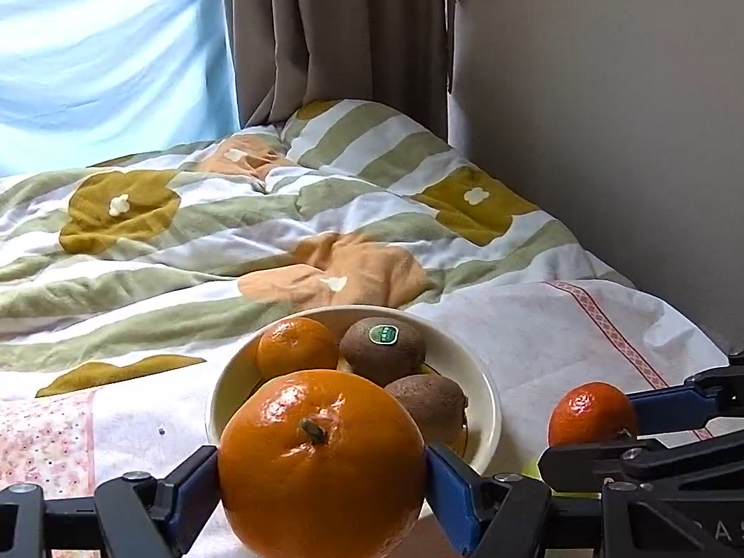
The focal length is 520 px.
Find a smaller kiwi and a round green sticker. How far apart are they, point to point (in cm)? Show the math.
Smaller kiwi: at (434, 402), depth ~ 32.7 cm
Round green sticker: at (384, 333), depth ~ 38.2 cm
Difference across the image ~ 5.2 cm
Depth difference = 38.2 - 32.7 = 5.5 cm
Distance = sqrt(difference across the image**2 + depth difference**2) = sqrt(5.2**2 + 5.5**2) = 7.6 cm
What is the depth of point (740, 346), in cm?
72.0
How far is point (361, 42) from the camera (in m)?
1.192
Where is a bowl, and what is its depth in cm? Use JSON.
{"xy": [445, 354], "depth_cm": 39.5}
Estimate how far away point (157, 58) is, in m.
1.282
